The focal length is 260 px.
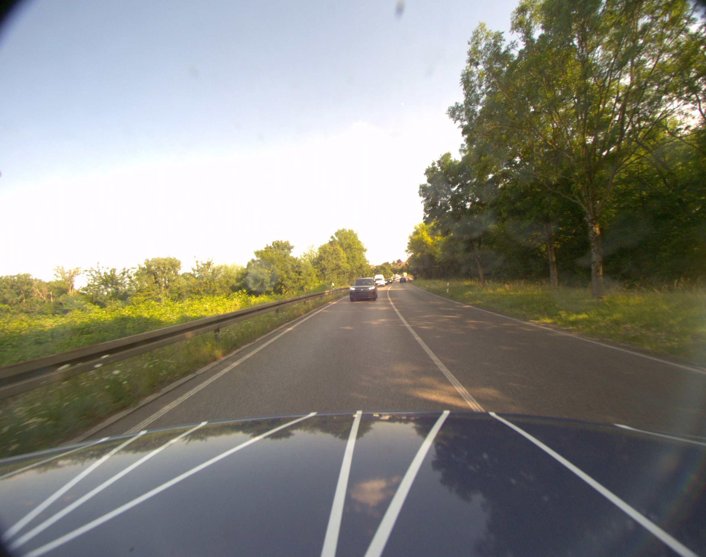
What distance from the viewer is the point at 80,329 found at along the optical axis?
901 cm

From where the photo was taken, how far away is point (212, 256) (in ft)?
117

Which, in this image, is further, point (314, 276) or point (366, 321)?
point (314, 276)

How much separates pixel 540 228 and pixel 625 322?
18327mm

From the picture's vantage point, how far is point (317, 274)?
45.5m

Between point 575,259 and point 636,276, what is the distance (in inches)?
217

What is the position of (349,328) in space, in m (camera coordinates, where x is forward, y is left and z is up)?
(8.71, 0.12, -1.69)

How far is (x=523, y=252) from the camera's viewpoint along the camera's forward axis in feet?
93.3

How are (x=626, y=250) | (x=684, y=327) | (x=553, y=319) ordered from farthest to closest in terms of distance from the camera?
(x=626, y=250), (x=553, y=319), (x=684, y=327)

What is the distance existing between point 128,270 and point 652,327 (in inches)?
1223

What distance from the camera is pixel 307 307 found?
13104 mm

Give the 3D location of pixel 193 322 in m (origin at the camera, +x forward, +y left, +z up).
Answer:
(9.30, 5.65, -1.58)

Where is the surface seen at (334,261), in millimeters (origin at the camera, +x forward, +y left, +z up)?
(52047, 3708, 3318)

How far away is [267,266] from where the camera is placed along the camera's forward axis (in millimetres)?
32613

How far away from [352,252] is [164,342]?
5990 cm

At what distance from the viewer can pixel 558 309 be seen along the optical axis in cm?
943

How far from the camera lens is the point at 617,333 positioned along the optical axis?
696 centimetres

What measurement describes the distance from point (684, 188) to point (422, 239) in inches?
1635

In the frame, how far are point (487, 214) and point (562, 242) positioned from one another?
35.7 feet

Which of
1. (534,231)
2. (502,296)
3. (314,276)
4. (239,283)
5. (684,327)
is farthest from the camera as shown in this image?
(314,276)

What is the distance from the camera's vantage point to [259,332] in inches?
290

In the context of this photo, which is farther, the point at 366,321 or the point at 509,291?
the point at 509,291

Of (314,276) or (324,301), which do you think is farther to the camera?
(314,276)
